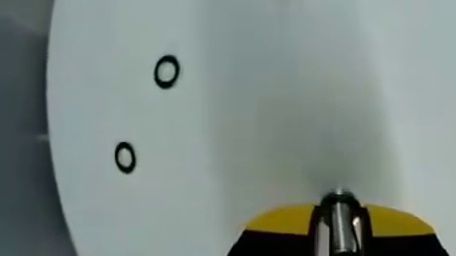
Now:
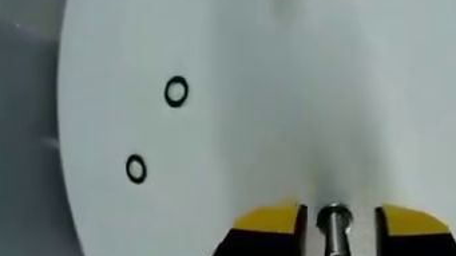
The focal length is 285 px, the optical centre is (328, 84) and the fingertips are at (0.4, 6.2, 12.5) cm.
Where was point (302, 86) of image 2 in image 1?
[300, 65]
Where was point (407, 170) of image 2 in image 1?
[408, 161]
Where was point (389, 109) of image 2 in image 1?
[392, 92]
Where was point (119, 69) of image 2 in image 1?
[110, 51]
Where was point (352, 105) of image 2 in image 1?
[352, 87]
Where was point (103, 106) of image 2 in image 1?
[93, 91]
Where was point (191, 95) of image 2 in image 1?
[183, 75]
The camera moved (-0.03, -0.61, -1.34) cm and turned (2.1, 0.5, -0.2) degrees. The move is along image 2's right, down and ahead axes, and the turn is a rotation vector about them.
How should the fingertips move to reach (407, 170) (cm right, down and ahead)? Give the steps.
Match in image 1: (408, 161)
Lens distortion: small
Corrected for the turn = (408, 161) rotated by (-2.1, -0.5, 0.2) degrees = (406, 172)
Shift in y = 172 - 170 = 2 px, too small to triangulate
Depth ≈ 14.8 cm
Right of the camera ≈ 4.3 cm
Down from the camera ≈ 4.8 cm
From the fingertips = (right, down, depth) - fingertips = (4.3, 4.8, 14.8) - (0.4, 6.2, 12.5) = (3.9, -1.4, 2.3) cm
Is that point where the fingertips would close? no
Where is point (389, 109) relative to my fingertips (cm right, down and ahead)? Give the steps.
Match in image 1: (392, 92)
Lens distortion: small
Corrected for the turn = (392, 92) rotated by (-2.1, -0.5, 0.2) degrees = (389, 103)
Shift in y = 103 - 109 = -6 px, too small to triangulate
Depth ≈ 15.4 cm
Right of the camera = (x - centre x) · depth / focal length = (389 - 328) · 15.4 / 285 = 3.3 cm
Down from the camera = (y - centre y) · depth / focal length = (109 - 84) · 15.4 / 285 = 1.4 cm
From the fingertips = (right, down, depth) - fingertips = (3.3, 1.4, 15.4) - (0.4, 6.2, 12.5) = (2.9, -4.8, 2.9) cm
Is that point where the fingertips would close? no
